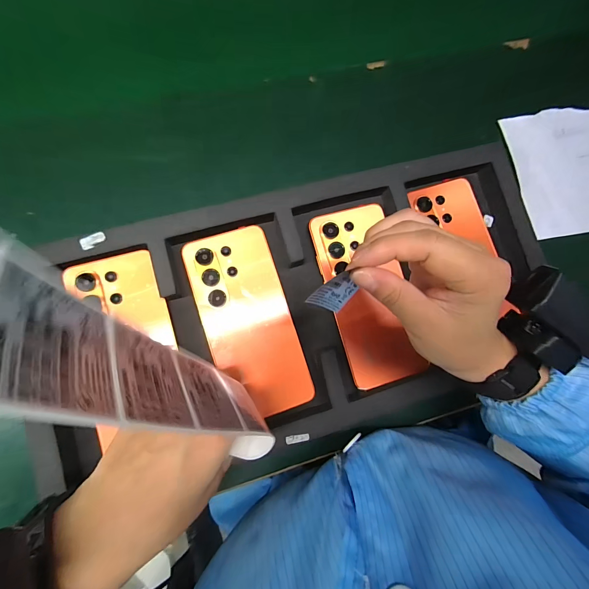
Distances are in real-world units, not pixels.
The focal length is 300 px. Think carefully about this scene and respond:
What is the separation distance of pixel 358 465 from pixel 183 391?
0.509ft

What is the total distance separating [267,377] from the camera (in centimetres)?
27.1

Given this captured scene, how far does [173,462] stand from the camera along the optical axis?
0.546ft

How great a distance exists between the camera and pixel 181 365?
13.5 centimetres

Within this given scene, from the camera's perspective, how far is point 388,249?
15.6 centimetres

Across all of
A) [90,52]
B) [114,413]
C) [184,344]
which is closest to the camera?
[114,413]

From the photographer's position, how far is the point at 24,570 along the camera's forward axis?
116 millimetres

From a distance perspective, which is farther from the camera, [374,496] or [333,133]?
[333,133]

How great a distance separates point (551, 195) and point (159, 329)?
45.5 cm

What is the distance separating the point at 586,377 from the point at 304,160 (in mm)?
296

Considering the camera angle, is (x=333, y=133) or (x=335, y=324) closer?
(x=335, y=324)

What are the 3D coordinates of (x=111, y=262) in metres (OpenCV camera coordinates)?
(-0.160, -0.028, 0.261)

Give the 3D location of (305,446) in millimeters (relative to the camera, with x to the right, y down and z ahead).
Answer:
(11, 150, 294)

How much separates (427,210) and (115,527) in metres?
0.339

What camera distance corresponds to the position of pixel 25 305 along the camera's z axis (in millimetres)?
74

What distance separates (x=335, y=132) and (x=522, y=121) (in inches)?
8.68

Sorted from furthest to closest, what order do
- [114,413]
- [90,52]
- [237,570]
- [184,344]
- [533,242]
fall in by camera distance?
[90,52], [533,242], [184,344], [237,570], [114,413]

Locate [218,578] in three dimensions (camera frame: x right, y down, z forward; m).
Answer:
(-0.054, 0.200, 0.210)

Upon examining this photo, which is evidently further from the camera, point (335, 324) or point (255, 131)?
point (255, 131)

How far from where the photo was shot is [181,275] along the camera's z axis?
10.76 inches

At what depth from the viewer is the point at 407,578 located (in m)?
0.174

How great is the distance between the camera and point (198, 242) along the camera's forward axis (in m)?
0.273

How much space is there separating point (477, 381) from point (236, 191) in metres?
0.266
